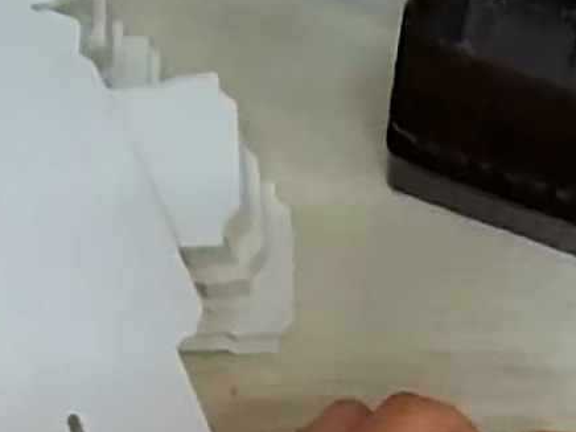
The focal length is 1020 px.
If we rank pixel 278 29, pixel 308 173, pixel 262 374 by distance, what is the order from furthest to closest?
pixel 278 29 > pixel 308 173 > pixel 262 374

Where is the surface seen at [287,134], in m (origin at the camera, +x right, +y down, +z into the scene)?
(0.000, -0.028, 0.351)

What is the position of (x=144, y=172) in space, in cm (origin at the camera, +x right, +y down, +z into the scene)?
(-4.0, -1.2, 28.8)

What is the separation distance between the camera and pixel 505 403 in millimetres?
310

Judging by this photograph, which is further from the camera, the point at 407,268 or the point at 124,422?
the point at 407,268

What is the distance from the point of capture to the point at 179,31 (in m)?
0.376

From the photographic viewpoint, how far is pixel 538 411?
309 millimetres

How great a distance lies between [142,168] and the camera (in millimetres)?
289

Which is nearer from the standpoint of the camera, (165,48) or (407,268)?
(407,268)

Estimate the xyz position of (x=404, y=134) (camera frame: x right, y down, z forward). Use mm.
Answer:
(36, -25, 310)

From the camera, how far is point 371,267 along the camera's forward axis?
331mm

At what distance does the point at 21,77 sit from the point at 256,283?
0.312ft

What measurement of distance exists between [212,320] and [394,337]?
0.187ft

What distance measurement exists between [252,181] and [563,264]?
106mm

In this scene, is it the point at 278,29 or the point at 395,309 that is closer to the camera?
the point at 395,309

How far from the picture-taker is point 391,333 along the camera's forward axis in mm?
321

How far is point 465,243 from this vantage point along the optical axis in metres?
0.337

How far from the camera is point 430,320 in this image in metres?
0.323

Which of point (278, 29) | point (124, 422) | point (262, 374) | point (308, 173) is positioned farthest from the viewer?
point (278, 29)

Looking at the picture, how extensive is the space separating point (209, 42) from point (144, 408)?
16.3 centimetres

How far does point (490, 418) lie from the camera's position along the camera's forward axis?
1.009 feet

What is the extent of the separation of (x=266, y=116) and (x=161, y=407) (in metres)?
0.131

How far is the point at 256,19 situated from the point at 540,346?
161 mm
